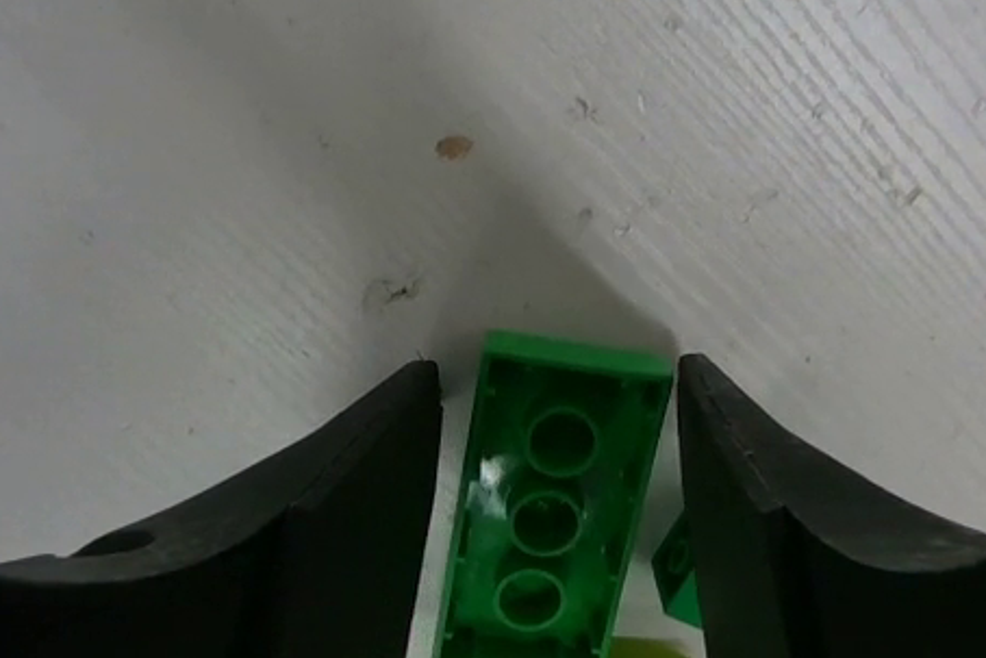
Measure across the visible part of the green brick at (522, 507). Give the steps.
Actual span ≈ 3.1 cm
Edges: (460, 496), (635, 527)
Span in the image = √((635 − 460)² + (527 − 496)²) = 178 px
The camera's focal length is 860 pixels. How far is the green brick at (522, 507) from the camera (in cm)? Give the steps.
Distance = focal length × actual span / span in the image = 860 × 3.1 / 178 = 15.0 cm
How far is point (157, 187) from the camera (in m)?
0.14
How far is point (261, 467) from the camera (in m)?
0.10
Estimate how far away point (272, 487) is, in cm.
8.9
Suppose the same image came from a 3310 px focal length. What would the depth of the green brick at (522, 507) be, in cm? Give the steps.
Distance = focal length × actual span / span in the image = 3310 × 3.1 / 178 = 57.6 cm
